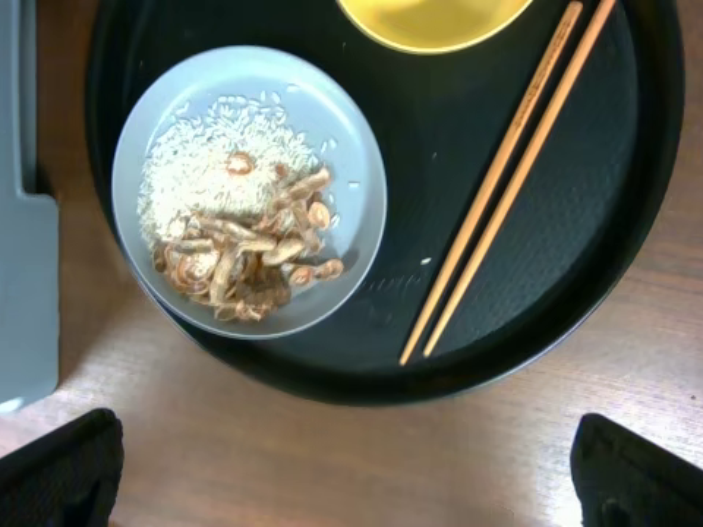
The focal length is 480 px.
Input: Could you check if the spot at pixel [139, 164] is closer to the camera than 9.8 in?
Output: no
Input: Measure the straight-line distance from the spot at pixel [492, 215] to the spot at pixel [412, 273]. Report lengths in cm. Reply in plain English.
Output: The direct distance between the spot at pixel [492, 215] and the spot at pixel [412, 273] works out to 6.3 cm.
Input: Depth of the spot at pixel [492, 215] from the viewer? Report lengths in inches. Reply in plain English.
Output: The spot at pixel [492, 215] is at a depth of 11.8 in.
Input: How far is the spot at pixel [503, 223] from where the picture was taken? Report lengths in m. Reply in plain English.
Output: The distance from the camera to the spot at pixel [503, 223] is 0.301 m.
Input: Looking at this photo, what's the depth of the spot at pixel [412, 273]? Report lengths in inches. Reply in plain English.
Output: The spot at pixel [412, 273] lies at roughly 12.5 in from the camera.
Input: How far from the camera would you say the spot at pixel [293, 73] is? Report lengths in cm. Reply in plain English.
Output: Looking through the camera, the spot at pixel [293, 73] is about 29.4 cm away.
